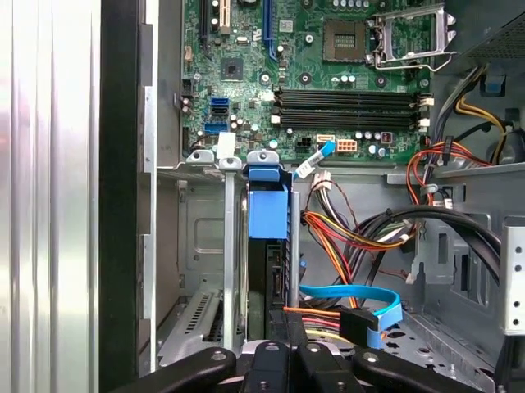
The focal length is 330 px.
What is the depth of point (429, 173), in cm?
30.4
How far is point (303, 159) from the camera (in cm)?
32.2
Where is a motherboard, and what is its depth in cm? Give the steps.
Position in the image: (280, 73)
Opposite edges: (182, 81), (430, 81)
Apparent span = 430 - 182 = 248 px
Real span: about 24.2 cm
Distance = focal length * real span / apparent span = 330 * 24.2 / 248 = 32.2 cm
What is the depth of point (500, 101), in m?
0.331
